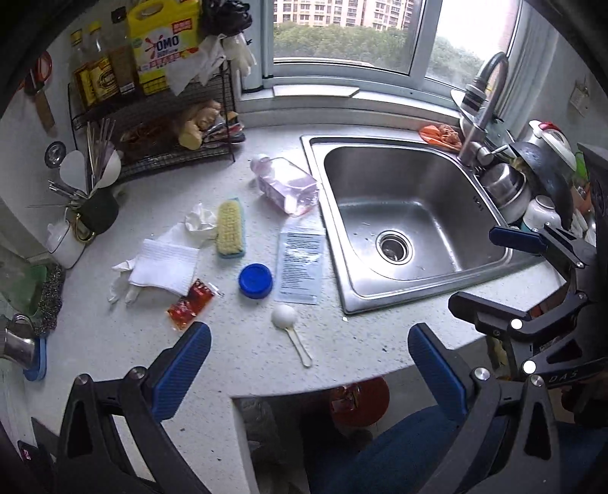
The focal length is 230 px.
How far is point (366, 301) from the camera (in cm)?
28.4
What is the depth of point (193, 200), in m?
0.367
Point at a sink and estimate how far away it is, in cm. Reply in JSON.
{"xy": [402, 224], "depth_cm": 61.3}
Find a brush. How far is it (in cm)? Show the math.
Pixel: (230, 227)
Opposite edges: (216, 228), (244, 227)
Span in the image = √((244 − 216)² + (228 − 227)²) = 28 px
Actual span ≈ 4.0 cm
Distance from the camera = focal length × actual span / span in the image = 230 × 4.0 / 28 = 32.9 cm
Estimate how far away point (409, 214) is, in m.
0.628
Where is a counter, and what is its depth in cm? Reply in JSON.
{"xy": [247, 361], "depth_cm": 24.1}
